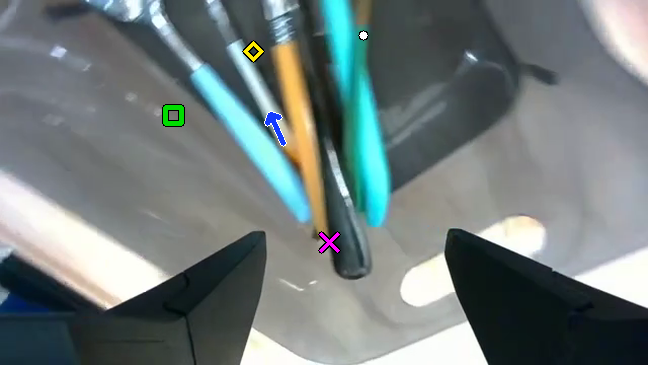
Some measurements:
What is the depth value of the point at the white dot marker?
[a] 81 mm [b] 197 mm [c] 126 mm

[c] 126 mm

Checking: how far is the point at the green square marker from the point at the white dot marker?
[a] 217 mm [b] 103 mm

[b] 103 mm

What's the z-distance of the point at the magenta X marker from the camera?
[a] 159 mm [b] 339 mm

[a] 159 mm

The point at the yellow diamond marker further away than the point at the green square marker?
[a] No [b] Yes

[a] No

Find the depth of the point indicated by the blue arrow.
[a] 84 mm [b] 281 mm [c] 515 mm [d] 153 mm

[d] 153 mm

